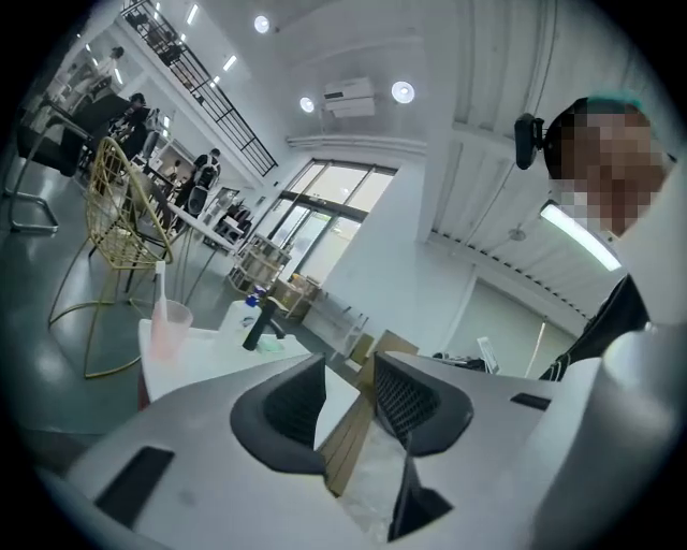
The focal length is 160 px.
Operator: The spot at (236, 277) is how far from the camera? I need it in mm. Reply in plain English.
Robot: Seen from the camera, the spot at (236, 277) lies at a depth of 2103 mm.
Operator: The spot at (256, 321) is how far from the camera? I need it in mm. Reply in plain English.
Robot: Seen from the camera, the spot at (256, 321) lies at a depth of 425 mm.
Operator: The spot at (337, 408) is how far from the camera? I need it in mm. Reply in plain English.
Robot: Seen from the camera, the spot at (337, 408) lies at a depth of 386 mm.
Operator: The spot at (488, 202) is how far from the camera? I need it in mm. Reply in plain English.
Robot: Seen from the camera, the spot at (488, 202) lies at a depth of 1396 mm.
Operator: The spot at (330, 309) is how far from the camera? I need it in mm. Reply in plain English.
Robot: Seen from the camera, the spot at (330, 309) lies at a depth of 2522 mm.
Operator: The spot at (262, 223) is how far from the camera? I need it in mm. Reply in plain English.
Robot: Seen from the camera, the spot at (262, 223) lies at a depth of 4406 mm.
